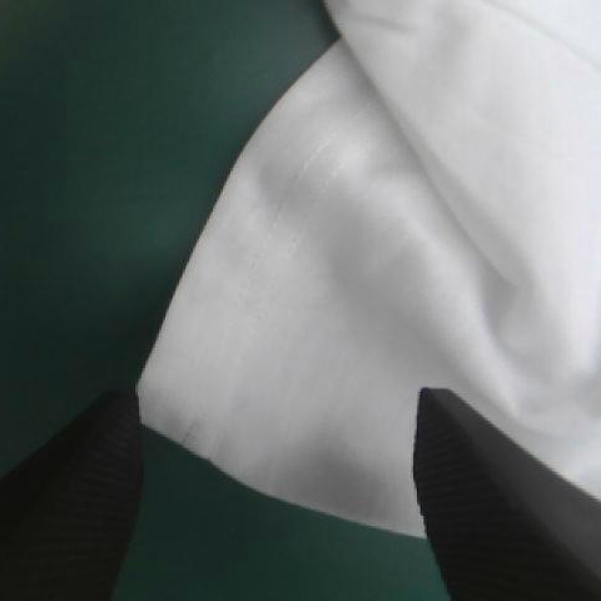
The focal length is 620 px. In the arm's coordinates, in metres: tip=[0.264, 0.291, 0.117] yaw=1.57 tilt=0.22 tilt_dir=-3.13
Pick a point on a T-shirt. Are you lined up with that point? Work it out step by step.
T-shirt: pixel (368, 314)
Where the gripper would land: (272, 390)
Offset right in the picture ≈ 0.022 m
Offset up in the picture ≈ 0.019 m
Picture right, in the arm's axes = (cos(yaw), sin(yaw)) = (cos(1.57), sin(1.57)) = (0.001, 1.000)
Picture up, in the arm's axes = (-sin(yaw), cos(yaw)) = (-1.000, 0.001)
Move = offset right * picture right + offset up * picture up = 0.022 * (0.001, 1.000) + 0.019 * (-1.000, 0.001) = (-0.019, 0.022) m
Goal = tip + move = (0.264, 0.291) + (-0.019, 0.022) = (0.245, 0.313) m
Distance to move = sqrt((-0.019)^2 + 0.022^2) = 0.029 m
Lined up (within 0.02 m)? 0.029 >= 0.02, so no
